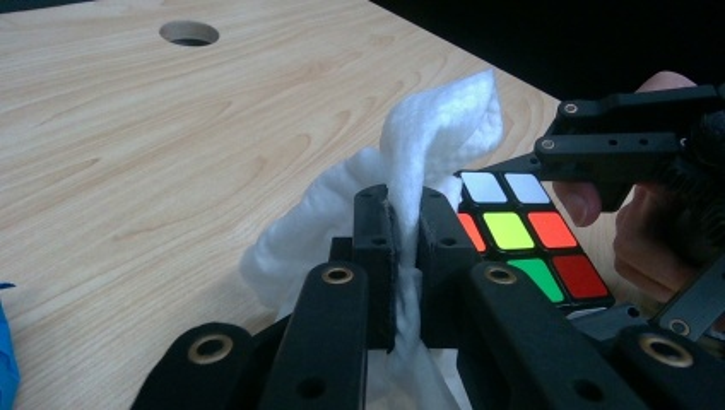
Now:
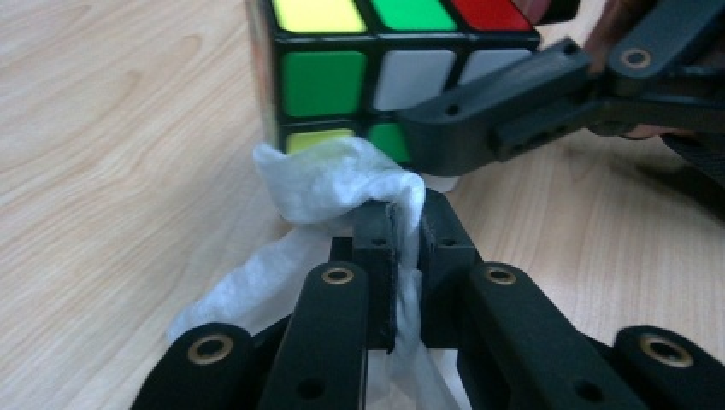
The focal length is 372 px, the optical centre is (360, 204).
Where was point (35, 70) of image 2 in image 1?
[192, 148]
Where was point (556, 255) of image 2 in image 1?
hidden
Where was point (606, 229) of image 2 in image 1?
hidden
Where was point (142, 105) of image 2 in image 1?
[267, 185]
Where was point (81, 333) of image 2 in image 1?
hidden
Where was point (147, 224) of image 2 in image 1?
hidden
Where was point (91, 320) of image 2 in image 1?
hidden
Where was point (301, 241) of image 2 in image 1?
hidden
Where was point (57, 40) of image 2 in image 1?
[208, 125]
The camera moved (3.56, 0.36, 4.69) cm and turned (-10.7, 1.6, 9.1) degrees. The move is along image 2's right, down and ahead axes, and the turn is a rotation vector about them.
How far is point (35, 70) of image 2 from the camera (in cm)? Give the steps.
Match in image 1: (192, 148)
Lens distortion: small
Without the rotation = (192, 148) rotated by (10.7, -1.6, -9.1) degrees = (159, 103)
Shift in x = 159 - 35 = 124 px
Pixels from centre = 159 - 360 = -201 px
Depth = (focal length · move right - pixels from centre · move ahead) / shift = (372 · 3.56 - (-201) · 4.69) / 124 = (1324.32 - (-942.69)) / 124 = 2267.01 / 124 = 18.3 cm
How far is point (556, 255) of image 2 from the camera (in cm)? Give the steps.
Match in image 1: hidden, so can't triangulate
Depth by eye ≈ 16.5 cm
